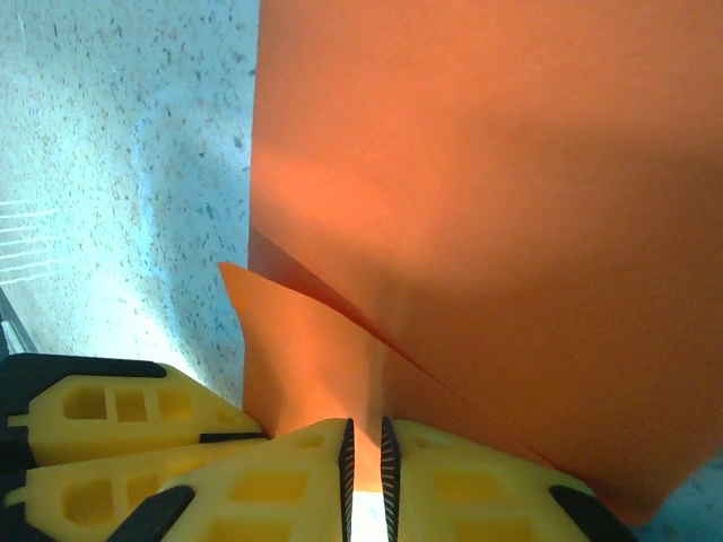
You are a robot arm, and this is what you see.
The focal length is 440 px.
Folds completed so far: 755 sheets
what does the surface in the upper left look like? It's a pale bluish surface with small darker speckles.
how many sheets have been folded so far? 755 sheets have been folded so far.
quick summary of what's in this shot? A close-up of yellow and black gripper fingers at a creased or folded piece of orange paper-like material on a pale speckled surface.
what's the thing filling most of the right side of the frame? It's a flat orange sheet that looks like paper.
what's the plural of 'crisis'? The plural of 'crisis' is 'crises'.
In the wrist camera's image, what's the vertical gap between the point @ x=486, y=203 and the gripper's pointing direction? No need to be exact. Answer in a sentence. It's 5 centimeters up.
